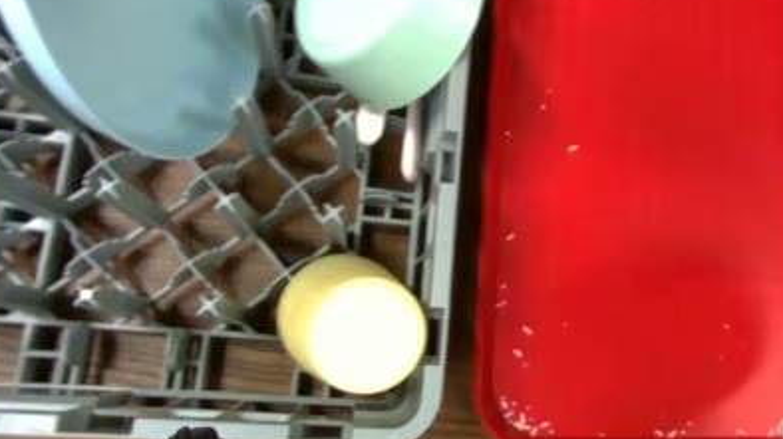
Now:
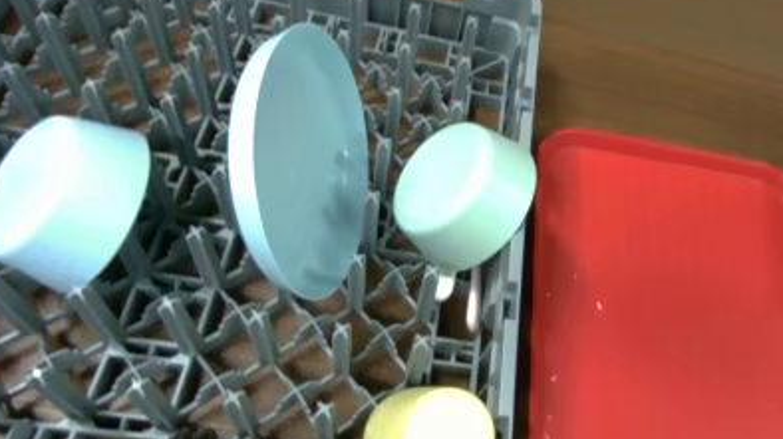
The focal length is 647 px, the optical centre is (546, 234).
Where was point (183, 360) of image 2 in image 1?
[44, 225]
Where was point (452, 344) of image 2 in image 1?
[385, 197]
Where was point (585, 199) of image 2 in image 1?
[560, 4]
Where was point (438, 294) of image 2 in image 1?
[362, 139]
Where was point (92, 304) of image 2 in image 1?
out of view
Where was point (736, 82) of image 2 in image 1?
out of view
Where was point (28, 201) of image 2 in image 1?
out of view
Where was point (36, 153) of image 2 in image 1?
out of view
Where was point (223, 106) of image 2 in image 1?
out of view
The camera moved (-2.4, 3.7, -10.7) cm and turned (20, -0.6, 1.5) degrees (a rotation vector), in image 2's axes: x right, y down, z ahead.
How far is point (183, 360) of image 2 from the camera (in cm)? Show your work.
In image 1: (44, 225)
Lens distortion: small
With the camera's turn undone = (44, 225) rotated by (-20, 0.6, -1.5) degrees = (27, 473)
Shift in x = 27 - 183 = -156 px
Pixels from centre = 27 - 546 = -519 px
Depth = (focal length · move right - pixels from centre · move ahead) / shift = (647 · (-2.4) - (-519) · (-10.7)) / (-156) = (-1552.8 - 5553.3) / (-156) = -7106.1 / (-156) = 45.6 cm
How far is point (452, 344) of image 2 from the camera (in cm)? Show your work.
In image 1: (385, 197)
Lens distortion: small
With the camera's turn undone = (385, 197) rotated by (-20, 0.6, -1.5) degrees = (388, 433)
Shift in y = 433 - 344 = 89 px
Pixels from centre = 433 - 234 = 199 px
Depth = (focal length · move down - pixels from centre · move ahead) / shift = (647 · 3.7 - 199 · (-10.7)) / 89 = (2393.9 - (-2129.3)) / 89 = 4523.2 / 89 = 50.8 cm
